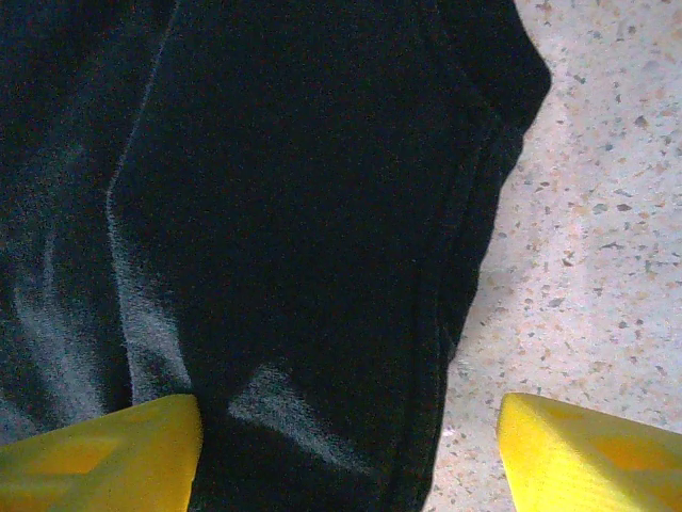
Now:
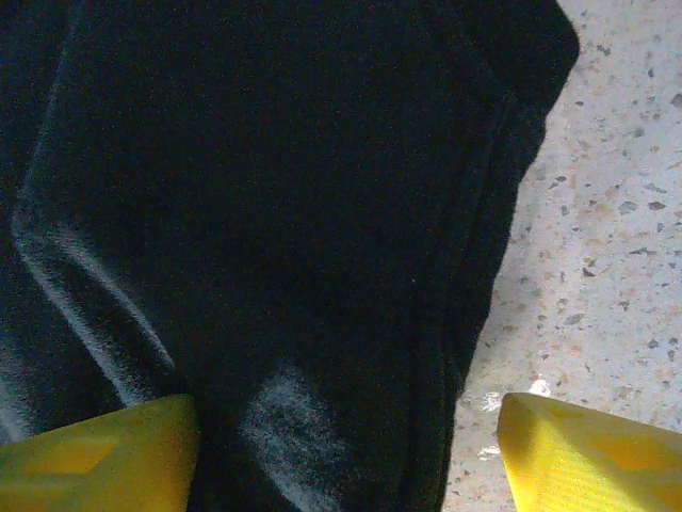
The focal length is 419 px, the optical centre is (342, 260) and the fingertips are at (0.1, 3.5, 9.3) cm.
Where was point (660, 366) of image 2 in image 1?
[628, 344]
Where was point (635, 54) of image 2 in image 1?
[605, 84]
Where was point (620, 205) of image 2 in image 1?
[594, 206]
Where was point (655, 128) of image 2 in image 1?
[622, 143]
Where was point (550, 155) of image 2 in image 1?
[536, 164]
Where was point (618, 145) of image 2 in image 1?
[592, 157]
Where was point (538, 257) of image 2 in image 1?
[526, 249]
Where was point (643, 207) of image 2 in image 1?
[613, 208]
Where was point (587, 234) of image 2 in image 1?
[567, 230]
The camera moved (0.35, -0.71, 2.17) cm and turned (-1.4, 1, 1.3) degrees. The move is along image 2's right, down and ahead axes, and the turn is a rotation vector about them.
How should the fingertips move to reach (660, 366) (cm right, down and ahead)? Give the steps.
In image 1: (628, 344)
Lens distortion: small
Without the rotation = (628, 344) rotated by (1.4, -1, -1.3) degrees = (618, 326)
Shift in x = 618 - 660 = -42 px
Pixels from centre = 618 - 342 = 276 px
Depth = (focal length * move right - pixels from centre * move ahead) / shift = (419 * 0.35 - 276 * 2.17) / (-42) = (146.65 - 598.92) / (-42) = -452.27 / (-42) = 10.8 cm
Right of the camera = (x - centre x) * depth / focal length = (660 - 342) * 10.8 / 419 = 8.2 cm
Down from the camera = (y - centre y) * depth / focal length = (366 - 260) * 10.8 / 419 = 2.7 cm
Offset = (right, down, depth) - fingertips = (8.2, 2.7, 10.8) - (0.1, 3.5, 9.3) = (8.1, -0.8, 1.5) cm
Between the fingers? no
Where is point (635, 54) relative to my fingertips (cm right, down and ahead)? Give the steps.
In image 1: (605, 84)
Lens distortion: small
Without the rotation = (605, 84) rotated by (1.4, -1, -1.3) degrees = (594, 68)
Shift in x = 594 - 635 = -41 px
Pixels from centre = 594 - 342 = 252 px
Depth = (focal length * move right - pixels from centre * move ahead) / shift = (419 * 0.35 - 252 * 2.17) / (-41) = (146.65 - 546.84) / (-41) = -400.19 / (-41) = 9.8 cm
Right of the camera = (x - centre x) * depth / focal length = (635 - 342) * 9.8 / 419 = 6.9 cm
Down from the camera = (y - centre y) * depth / focal length = (54 - 260) * 9.8 / 419 = -4.8 cm
Offset = (right, down, depth) - fingertips = (6.9, -4.8, 9.8) - (0.1, 3.5, 9.3) = (6.8, -8.3, 0.5) cm
Between the fingers? no
